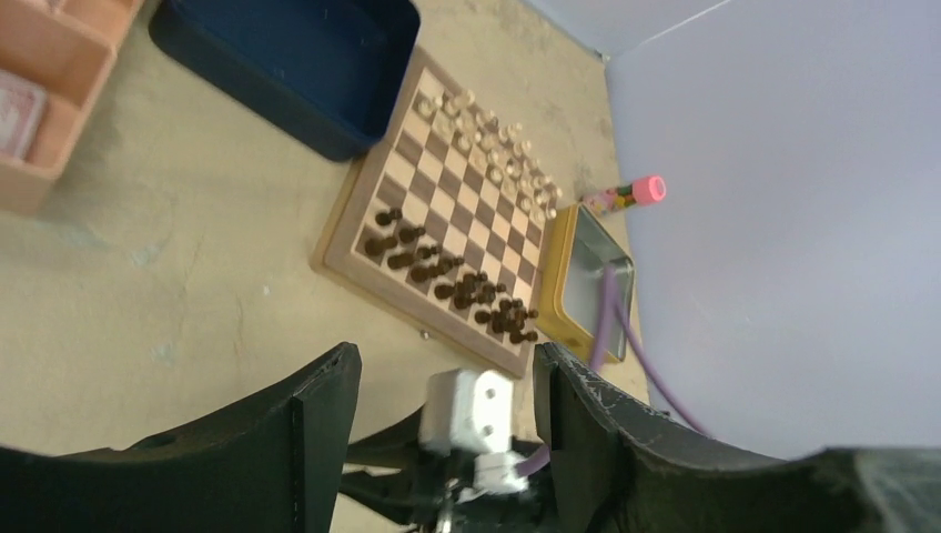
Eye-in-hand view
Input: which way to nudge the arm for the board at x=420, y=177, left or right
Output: left
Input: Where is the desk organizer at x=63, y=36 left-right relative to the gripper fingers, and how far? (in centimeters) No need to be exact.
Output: 21 centimeters left
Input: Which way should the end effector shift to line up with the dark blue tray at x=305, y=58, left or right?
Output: left
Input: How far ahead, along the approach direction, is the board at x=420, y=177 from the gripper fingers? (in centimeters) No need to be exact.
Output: 33 centimeters
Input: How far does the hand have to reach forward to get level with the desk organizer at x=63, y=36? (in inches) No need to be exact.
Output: 7 inches
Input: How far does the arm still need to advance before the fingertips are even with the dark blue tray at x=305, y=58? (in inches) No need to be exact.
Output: 14 inches
